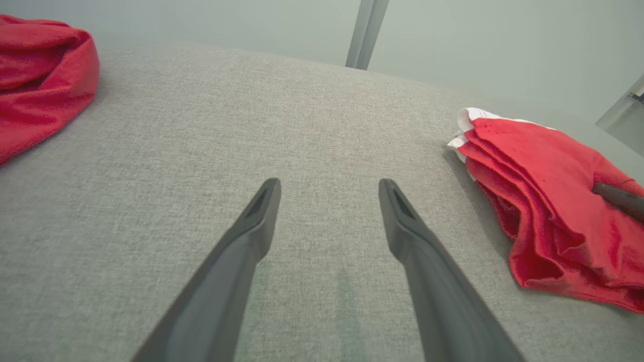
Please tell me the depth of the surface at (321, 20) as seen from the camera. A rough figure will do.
Estimated at 0.61 m.
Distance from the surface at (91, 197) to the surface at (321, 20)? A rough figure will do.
Estimated: 0.63 m.
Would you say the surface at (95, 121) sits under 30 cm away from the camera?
yes
